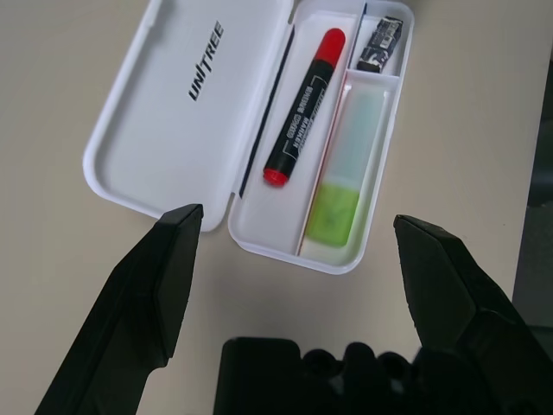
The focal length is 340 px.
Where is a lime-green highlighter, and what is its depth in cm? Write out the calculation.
Pixel: (337, 196)
Edges: (327, 160), (366, 170)
Apparent size = √((366 - 327)² + (170 - 160)²) = 40 px
Actual size ≈ 2.6 cm
Depth = focal length × actual size / apparent size = 340 × 2.6 / 40 = 22.1 cm
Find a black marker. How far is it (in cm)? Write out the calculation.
Pixel: (277, 172)
Edges: (293, 101), (316, 111)
Apparent size = √((316 - 293)² + (111 - 101)²) = 25 px
Actual size ≈ 1.7 cm
Depth = focal length × actual size / apparent size = 340 × 1.7 / 25 = 23.1 cm
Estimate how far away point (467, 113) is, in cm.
22.6
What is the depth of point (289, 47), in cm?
25.6
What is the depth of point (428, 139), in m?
0.225
